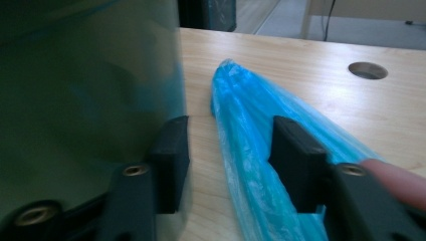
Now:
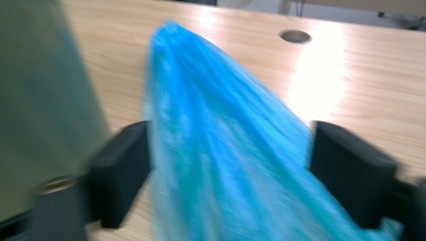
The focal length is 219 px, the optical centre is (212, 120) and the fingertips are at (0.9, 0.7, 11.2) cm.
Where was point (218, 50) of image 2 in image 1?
[291, 95]
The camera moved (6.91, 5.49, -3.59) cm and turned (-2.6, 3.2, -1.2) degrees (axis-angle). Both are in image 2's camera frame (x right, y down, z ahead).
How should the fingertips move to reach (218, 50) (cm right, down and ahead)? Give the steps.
Same point in image 1: (291, 95)
Lens distortion: small
Corrected for the turn = (291, 95) rotated by (2.6, -3.2, 1.2) degrees = (278, 87)
Disparity in x = 278 - 218 = 60 px
Pixels from centre = 278 - 212 = 66 px
Depth = (focal length * move right - pixels from centre * move ahead) / disparity = (219 * 6.91 - 66 * (-3.59)) / 60 = (1513.29 - (-236.94)) / 60 = 1750.23 / 60 = 29.2 cm
Right of the camera = (x - centre x) * depth / focal length = (218 - 212) * 29.2 / 219 = 0.8 cm
Down from the camera = (y - centre y) * depth / focal length = (50 - 120) * 29.2 / 219 = -9.3 cm
From the fingertips = (right, down, depth) - fingertips = (0.8, -9.3, 29.2) - (0.9, 0.7, 11.2) = (-0.1, -10.0, 18.0) cm
Is that point where the fingertips would close? no
